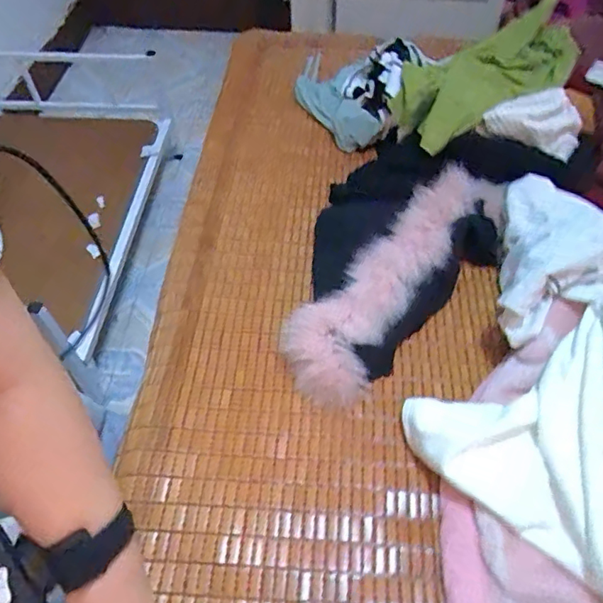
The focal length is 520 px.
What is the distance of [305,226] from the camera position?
3.132ft

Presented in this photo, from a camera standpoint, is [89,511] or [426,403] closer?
[89,511]

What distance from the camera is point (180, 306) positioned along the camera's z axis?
2.723 ft

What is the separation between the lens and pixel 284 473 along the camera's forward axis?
2.128ft

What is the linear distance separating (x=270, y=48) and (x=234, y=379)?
1042 millimetres

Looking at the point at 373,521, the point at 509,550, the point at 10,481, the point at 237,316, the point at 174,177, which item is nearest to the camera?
the point at 10,481

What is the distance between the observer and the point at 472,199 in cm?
91.9

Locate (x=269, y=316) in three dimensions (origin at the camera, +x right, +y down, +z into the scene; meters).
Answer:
(-0.050, 0.024, 0.818)

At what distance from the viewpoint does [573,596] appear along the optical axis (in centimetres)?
53.7

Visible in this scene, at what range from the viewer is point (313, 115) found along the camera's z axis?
1.166 metres

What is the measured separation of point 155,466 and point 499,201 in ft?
2.249

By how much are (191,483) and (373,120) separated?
2.544 feet

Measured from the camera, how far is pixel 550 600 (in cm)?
53.6

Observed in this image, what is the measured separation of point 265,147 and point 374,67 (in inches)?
11.14

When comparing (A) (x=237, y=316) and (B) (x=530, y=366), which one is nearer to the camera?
(B) (x=530, y=366)

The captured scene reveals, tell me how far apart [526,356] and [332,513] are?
1.086 feet

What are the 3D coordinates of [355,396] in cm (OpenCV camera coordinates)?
(7.3, 12.8, 69.3)

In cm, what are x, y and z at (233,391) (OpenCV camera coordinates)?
(-9.4, 12.7, 72.9)

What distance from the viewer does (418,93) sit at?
39.24 inches

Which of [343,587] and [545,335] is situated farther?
[545,335]

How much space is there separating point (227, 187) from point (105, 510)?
0.794 m

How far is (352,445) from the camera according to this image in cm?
67.2

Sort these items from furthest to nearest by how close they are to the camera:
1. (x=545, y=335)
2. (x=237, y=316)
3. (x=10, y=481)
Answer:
1. (x=237, y=316)
2. (x=545, y=335)
3. (x=10, y=481)
